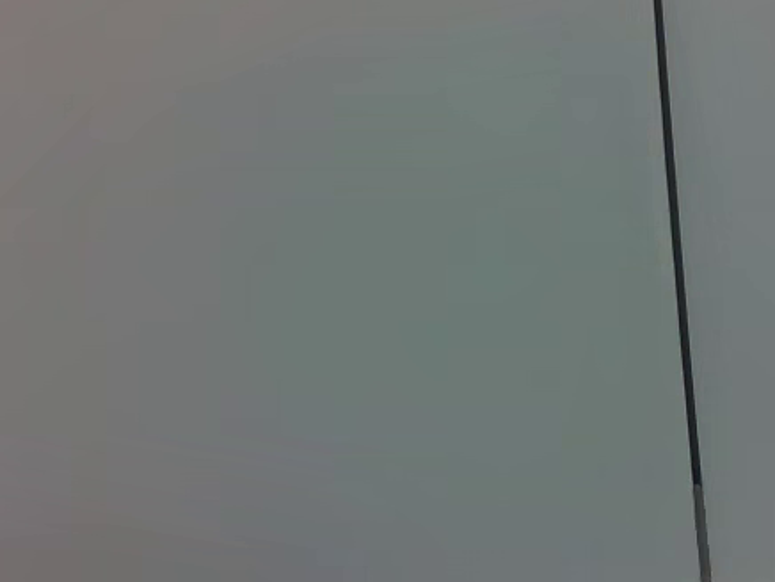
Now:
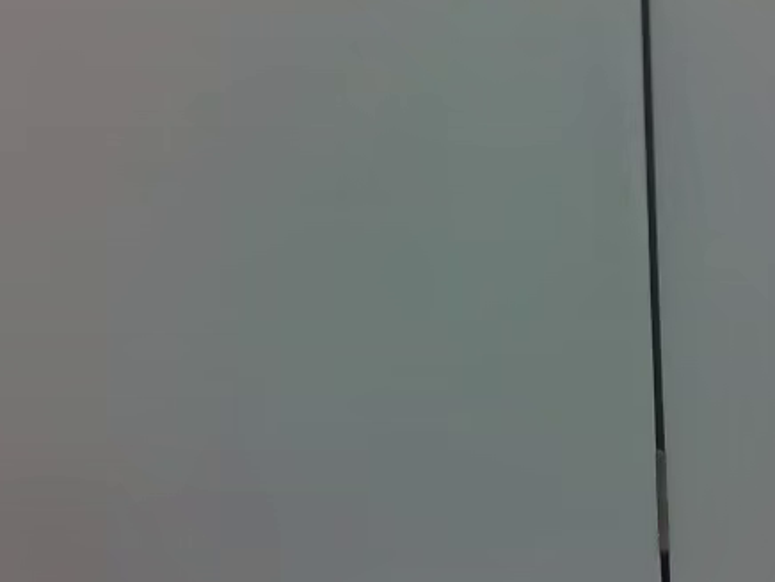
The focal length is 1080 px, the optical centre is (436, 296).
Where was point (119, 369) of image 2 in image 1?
[173, 434]
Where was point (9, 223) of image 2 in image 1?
[62, 298]
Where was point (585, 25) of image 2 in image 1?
[607, 79]
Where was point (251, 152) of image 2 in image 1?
[290, 218]
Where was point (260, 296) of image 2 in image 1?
[305, 356]
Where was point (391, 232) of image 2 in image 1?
[429, 288]
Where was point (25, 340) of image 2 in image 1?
[82, 410]
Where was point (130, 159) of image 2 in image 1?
[175, 230]
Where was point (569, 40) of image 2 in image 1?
[592, 94]
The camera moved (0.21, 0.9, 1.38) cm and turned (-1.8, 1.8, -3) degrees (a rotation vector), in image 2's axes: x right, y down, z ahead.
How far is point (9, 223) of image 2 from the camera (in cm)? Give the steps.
In image 1: (62, 298)
Lens distortion: small
With the camera's turn undone = (62, 298) rotated by (1.8, -1.8, 3) degrees = (25, 243)
Disparity in y = 243 − 223 = 20 px
Pixels from centre = 243 − 296 = -53 px
Depth = (focal length × move down − pixels from centre × move ahead) / disparity = (1080 × 0.9 − (-53) × 1.38) / 20 = (972 − (-73.14)) / 20 = 1045.14 / 20 = 52.3 cm
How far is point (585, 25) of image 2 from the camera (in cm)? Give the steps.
In image 1: (607, 79)
Lens distortion: small
With the camera's turn undone = (607, 79) rotated by (1.8, -1.8, 3) degrees = (585, 53)
Disparity in y = 53 − 25 = 28 px
Pixels from centre = 53 − 296 = -243 px
Depth = (focal length × move down − pixels from centre × move ahead) / disparity = (1080 × 0.9 − (-243) × 1.38) / 28 = (972 − (-335.34)) / 28 = 1307.34 / 28 = 46.7 cm
